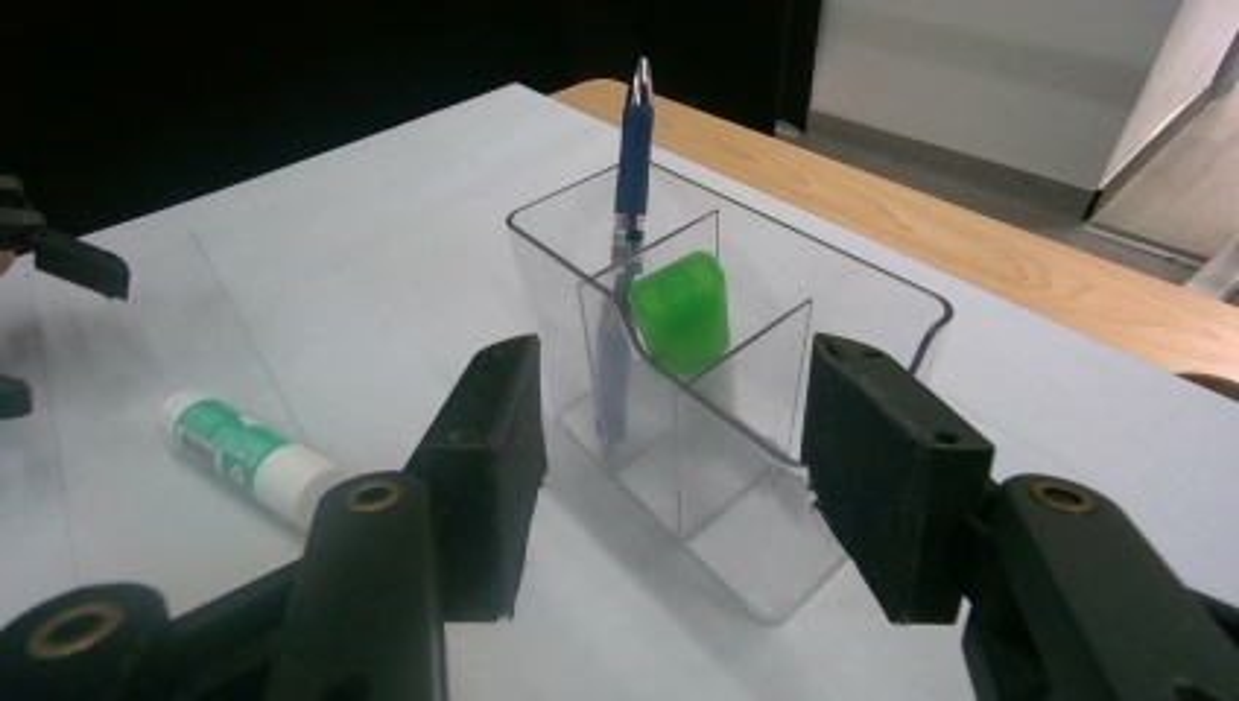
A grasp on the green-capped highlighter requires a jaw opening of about 1 inch.
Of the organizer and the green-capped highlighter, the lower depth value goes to the green-capped highlighter.
